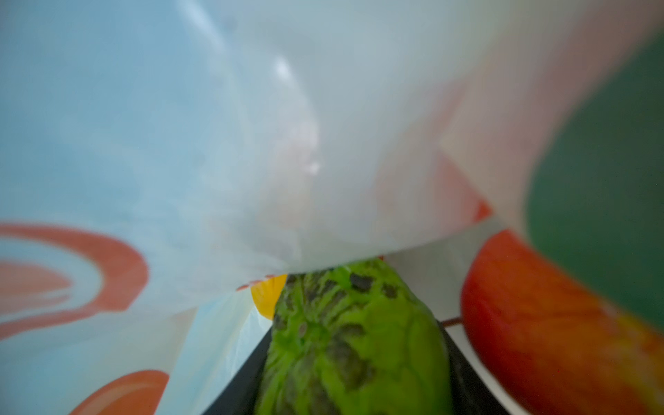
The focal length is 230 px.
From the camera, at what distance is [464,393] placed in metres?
0.064

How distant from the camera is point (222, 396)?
0.067m
